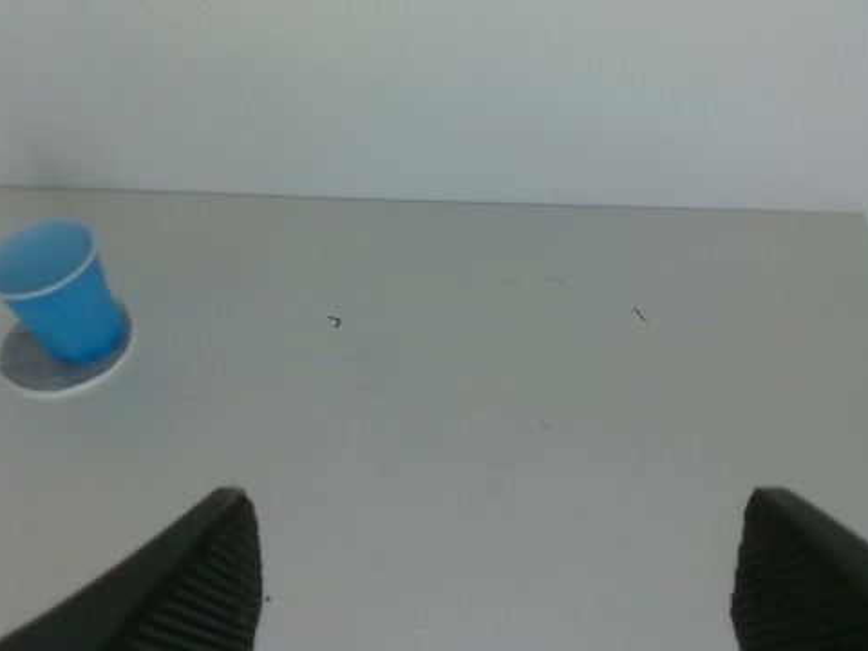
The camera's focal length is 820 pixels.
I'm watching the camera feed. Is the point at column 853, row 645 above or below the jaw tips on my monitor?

below

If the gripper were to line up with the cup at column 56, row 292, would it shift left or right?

left

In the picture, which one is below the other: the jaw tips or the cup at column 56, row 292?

the jaw tips

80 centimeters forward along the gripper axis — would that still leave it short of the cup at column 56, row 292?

no

